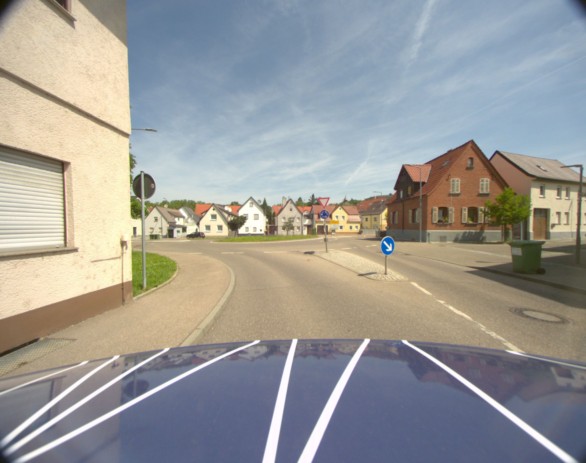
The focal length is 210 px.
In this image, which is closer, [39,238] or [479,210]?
[39,238]

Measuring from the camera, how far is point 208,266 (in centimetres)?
958

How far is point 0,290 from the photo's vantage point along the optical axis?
8.15 feet

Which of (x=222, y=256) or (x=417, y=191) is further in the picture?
(x=417, y=191)

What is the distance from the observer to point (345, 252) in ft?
50.8

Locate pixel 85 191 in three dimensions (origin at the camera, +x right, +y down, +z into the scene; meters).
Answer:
(-3.29, -0.63, 3.42)

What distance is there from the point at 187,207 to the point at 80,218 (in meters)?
63.0

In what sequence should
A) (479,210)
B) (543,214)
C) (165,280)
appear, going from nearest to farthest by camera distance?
(165,280) < (479,210) < (543,214)

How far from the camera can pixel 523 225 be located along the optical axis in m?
20.6

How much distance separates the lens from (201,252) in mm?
16339

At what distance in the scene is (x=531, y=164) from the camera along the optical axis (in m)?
23.3

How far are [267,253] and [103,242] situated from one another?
11.6 metres

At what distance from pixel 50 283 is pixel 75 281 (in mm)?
311

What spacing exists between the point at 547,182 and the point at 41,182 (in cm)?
3371

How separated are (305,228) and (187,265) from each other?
4258 cm

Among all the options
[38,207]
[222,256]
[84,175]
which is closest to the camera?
[38,207]

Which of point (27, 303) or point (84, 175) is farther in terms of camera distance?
point (84, 175)

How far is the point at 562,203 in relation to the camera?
21813 mm

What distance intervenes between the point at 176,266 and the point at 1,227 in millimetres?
7325

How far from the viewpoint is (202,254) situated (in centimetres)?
1550

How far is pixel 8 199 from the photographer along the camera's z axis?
2629mm

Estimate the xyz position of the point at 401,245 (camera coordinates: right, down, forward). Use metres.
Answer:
(10.22, 1.30, 20.01)

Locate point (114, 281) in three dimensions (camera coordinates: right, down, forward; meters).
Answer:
(-3.25, 0.90, 3.91)
